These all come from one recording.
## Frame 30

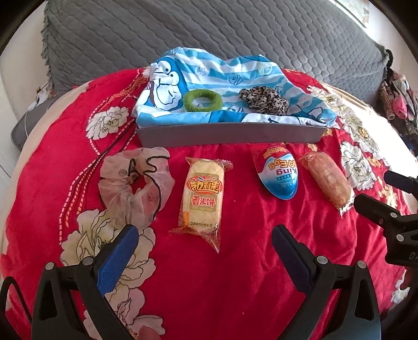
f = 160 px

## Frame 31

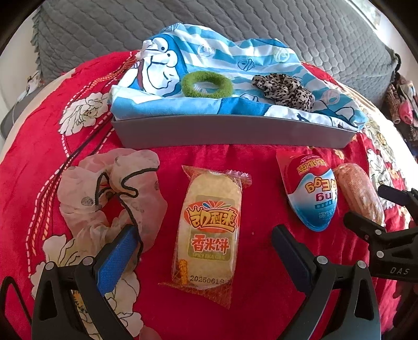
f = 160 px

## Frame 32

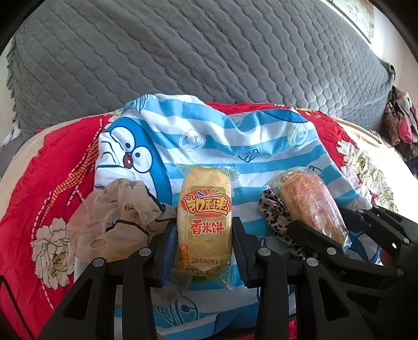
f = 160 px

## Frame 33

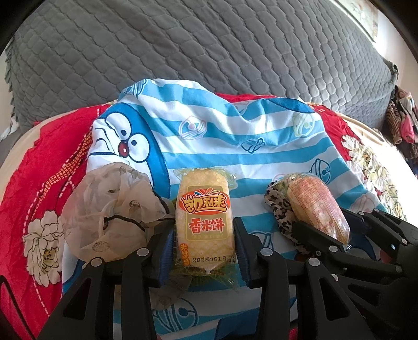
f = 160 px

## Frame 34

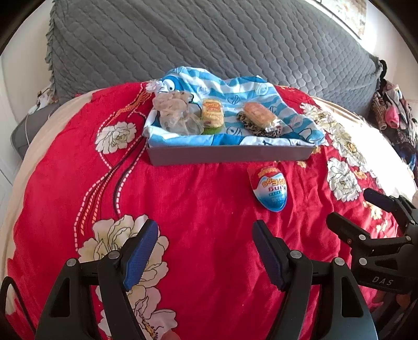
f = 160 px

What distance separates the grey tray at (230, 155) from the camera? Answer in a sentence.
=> That's 25.1 cm.
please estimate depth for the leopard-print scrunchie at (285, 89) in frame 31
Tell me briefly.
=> Depth: 18.1 cm.
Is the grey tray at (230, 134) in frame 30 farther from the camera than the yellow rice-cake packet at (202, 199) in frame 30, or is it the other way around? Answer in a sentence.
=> The grey tray lies farther out.
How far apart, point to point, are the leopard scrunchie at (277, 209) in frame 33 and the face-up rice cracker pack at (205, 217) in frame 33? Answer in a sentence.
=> I'd say 7.6 cm.
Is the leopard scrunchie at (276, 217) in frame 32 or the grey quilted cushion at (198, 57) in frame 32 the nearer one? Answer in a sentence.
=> The leopard scrunchie is closest.
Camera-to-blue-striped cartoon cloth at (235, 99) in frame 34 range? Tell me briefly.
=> 37.1 cm.
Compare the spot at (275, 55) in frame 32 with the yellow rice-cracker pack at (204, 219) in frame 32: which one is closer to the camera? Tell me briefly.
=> the yellow rice-cracker pack at (204, 219) in frame 32
